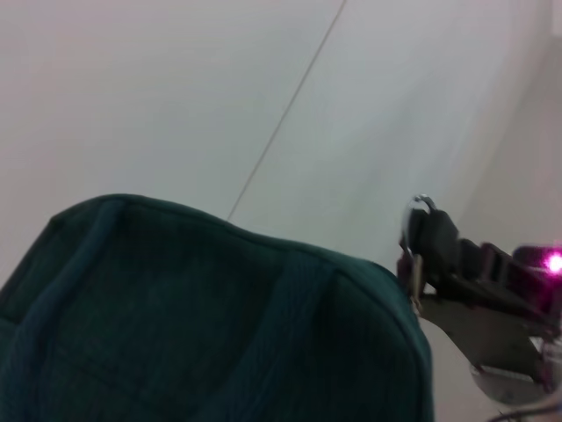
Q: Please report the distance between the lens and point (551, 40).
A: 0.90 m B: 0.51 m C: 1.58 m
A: C: 1.58 m
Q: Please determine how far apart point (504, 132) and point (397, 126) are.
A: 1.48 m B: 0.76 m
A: B: 0.76 m
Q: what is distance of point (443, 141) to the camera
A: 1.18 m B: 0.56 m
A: A: 1.18 m
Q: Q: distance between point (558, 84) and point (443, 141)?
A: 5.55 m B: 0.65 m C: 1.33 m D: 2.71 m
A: B: 0.65 m
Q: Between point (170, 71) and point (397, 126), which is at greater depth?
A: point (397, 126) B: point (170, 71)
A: A: point (397, 126)
